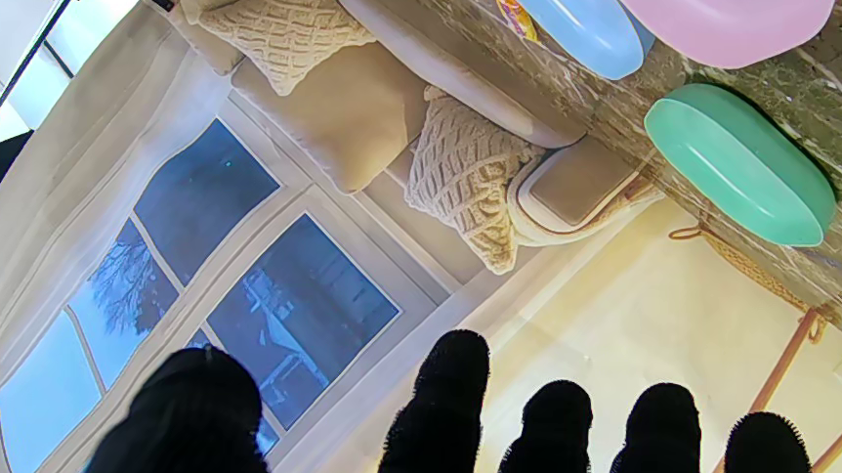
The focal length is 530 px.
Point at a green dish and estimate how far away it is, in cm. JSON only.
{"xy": [724, 146], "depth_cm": 31.0}
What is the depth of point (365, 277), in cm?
70.2
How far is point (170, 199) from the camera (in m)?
0.843
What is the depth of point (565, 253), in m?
0.615
